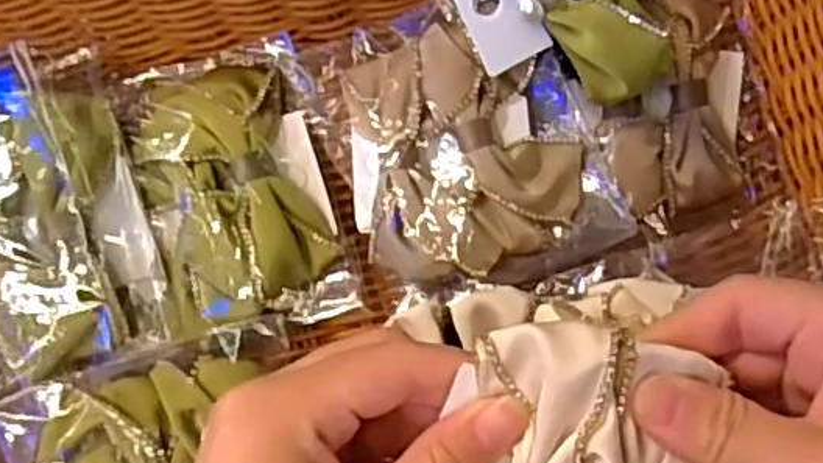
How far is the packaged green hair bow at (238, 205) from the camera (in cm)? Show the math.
Edge pixels: (232, 51), (305, 327)
Actual size ≈ 10.7 cm
Size in the image = √((305 − 232)² + (327 − 51)²) = 285 px
Focal length ≈ 870 px
Distance = focal length × actual size ÷ size in the image = 870 × 10.7 ÷ 285 = 32.7 cm
